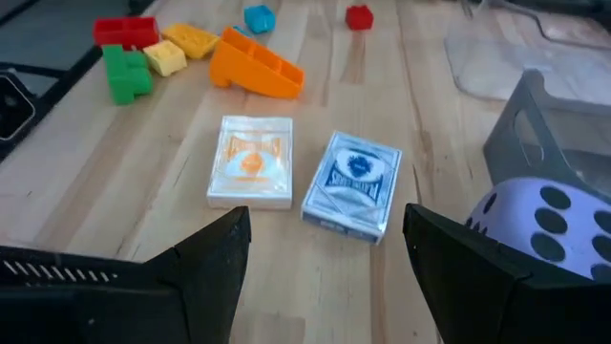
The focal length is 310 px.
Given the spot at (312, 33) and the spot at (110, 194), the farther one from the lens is the spot at (312, 33).
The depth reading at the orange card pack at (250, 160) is 26.7 cm.
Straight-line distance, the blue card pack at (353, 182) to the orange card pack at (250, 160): 8.9 cm.
